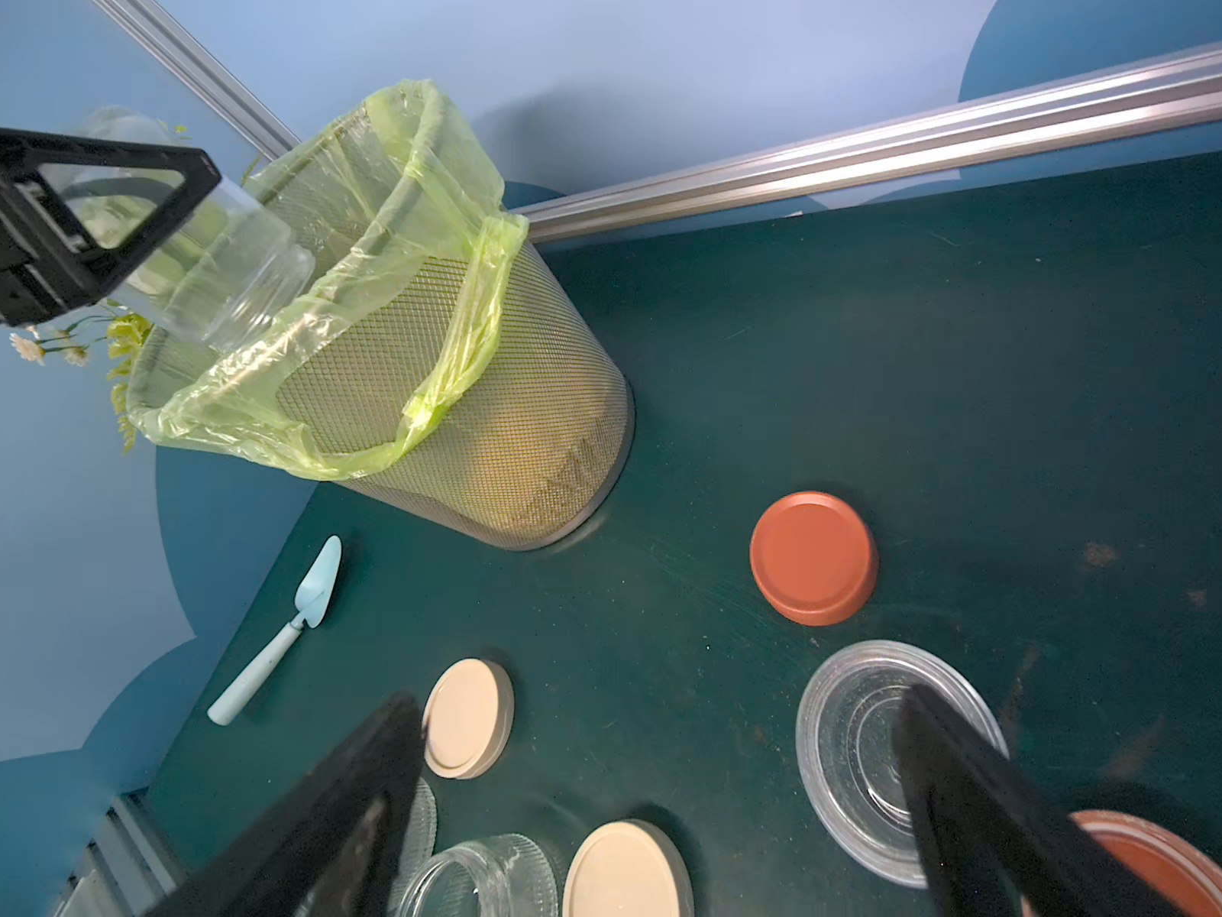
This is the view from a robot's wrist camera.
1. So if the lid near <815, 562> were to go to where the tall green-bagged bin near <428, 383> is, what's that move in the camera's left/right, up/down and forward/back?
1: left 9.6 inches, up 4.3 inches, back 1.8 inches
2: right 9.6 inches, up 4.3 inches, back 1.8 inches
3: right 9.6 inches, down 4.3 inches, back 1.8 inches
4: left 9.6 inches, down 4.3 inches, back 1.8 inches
1
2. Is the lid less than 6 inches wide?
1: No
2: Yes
2
